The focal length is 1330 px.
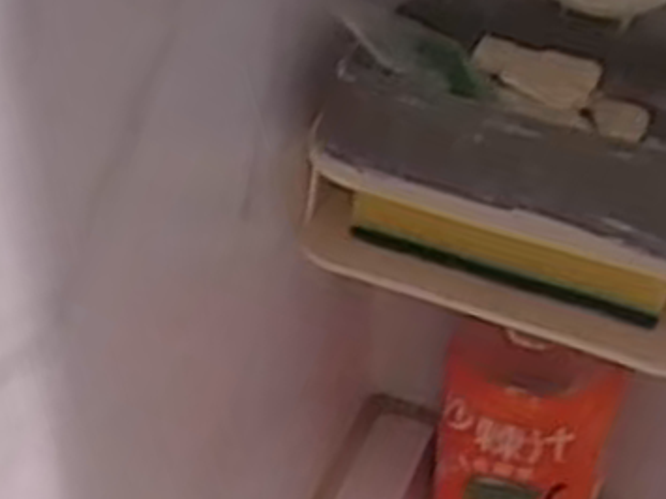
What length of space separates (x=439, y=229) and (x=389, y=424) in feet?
0.598

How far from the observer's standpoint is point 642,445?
21.93 inches

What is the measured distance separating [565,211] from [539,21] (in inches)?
3.38

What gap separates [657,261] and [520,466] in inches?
5.51

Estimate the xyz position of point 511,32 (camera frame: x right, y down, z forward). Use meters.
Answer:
(0.056, -0.070, 0.451)

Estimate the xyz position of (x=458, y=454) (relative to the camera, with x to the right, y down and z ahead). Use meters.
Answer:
(0.045, 0.077, 0.511)

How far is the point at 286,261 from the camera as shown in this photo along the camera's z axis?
45.7 centimetres

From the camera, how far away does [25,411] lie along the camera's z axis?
1.051 feet

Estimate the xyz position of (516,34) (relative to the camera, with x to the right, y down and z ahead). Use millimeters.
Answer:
(57, -69, 451)

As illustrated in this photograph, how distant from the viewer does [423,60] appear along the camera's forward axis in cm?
41.3

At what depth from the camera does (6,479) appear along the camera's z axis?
1.107ft

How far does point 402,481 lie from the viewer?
56.3 cm

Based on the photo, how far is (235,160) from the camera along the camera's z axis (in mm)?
444

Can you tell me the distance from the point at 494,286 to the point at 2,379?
17.5cm

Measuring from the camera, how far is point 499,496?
51.1 cm

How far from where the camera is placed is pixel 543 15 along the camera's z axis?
0.440 metres
